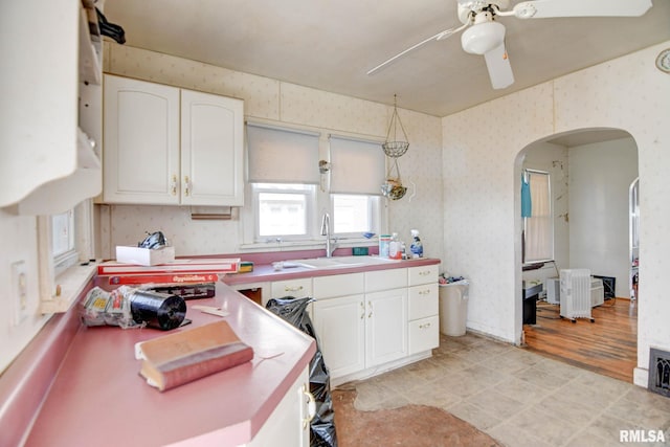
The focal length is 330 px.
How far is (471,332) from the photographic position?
3641mm

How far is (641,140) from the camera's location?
2465 millimetres

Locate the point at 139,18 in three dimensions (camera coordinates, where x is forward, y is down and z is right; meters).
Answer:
(1.99, -1.24, -1.18)

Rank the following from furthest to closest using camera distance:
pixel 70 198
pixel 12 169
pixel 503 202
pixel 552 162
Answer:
pixel 552 162 → pixel 503 202 → pixel 70 198 → pixel 12 169

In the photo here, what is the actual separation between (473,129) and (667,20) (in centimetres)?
169

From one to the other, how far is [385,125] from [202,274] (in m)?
2.69

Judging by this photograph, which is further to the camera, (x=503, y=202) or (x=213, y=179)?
(x=503, y=202)

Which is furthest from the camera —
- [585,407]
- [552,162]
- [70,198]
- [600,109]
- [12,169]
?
[552,162]

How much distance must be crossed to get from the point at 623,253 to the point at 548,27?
4.62m

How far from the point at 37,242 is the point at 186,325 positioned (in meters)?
0.52

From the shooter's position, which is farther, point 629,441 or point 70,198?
point 629,441

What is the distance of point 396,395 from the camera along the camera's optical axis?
2.36 metres

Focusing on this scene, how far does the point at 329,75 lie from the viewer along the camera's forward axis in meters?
2.83

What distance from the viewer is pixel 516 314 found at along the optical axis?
3275mm

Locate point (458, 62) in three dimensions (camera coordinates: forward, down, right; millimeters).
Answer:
(2604, -1273, 972)

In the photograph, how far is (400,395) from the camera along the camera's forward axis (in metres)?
2.36

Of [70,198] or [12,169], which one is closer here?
[12,169]

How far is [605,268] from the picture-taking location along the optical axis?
5.29 meters

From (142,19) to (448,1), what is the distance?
1814 mm

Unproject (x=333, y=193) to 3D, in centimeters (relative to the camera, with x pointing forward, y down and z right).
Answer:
(316, -29, -2)

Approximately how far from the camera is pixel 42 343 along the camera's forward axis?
707 millimetres

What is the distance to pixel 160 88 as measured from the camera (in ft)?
6.90

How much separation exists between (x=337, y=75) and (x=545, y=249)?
459 centimetres
